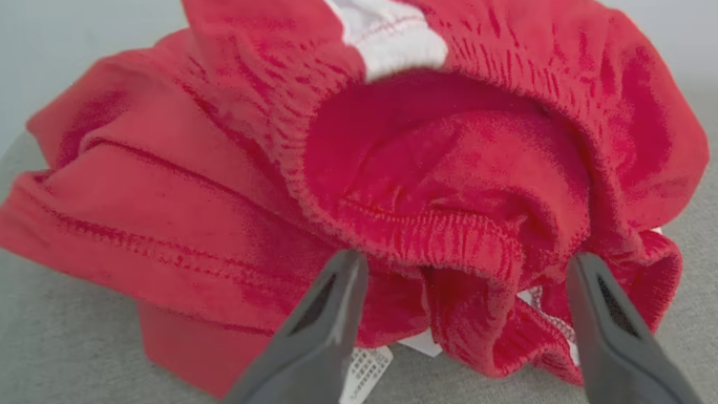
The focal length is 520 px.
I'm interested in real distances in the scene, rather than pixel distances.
<question>Please give distance of point x=595, y=367 from point x=233, y=20. Reply in plain English.</question>
<answer>They're about 9.4 cm apart.</answer>
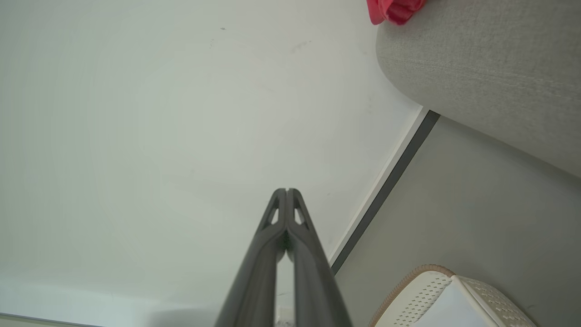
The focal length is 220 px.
<question>Please give distance of point x=492, y=63 from point x=409, y=115. Reply in plain English.</question>
<answer>They're about 45.6 cm apart.</answer>
